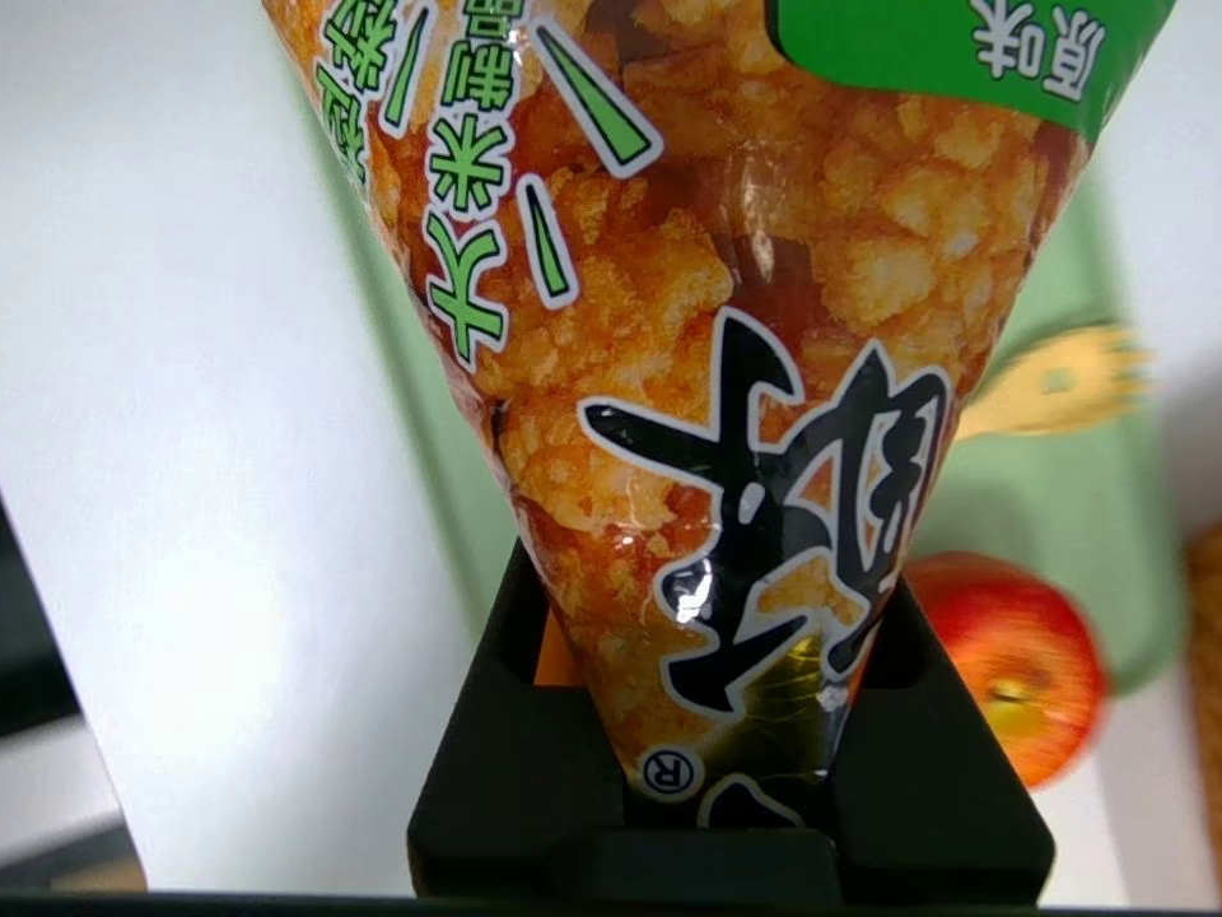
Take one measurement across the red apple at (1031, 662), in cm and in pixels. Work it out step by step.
Actual size ≈ 7.4 cm
Edges: (967, 552), (1083, 751)
Size in the image = √((1083 − 967)² + (751 − 552)²) = 230 px
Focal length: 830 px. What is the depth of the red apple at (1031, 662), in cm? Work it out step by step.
Depth = focal length × actual size ÷ size in the image = 830 × 7.4 ÷ 230 = 26.7 cm
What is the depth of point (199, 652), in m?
0.299
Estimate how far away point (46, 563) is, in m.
0.289
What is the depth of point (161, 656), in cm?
29.7
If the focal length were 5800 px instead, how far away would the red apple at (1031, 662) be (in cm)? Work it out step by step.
Depth = focal length × actual size ÷ size in the image = 5800 × 7.4 ÷ 230 = 186.6 cm
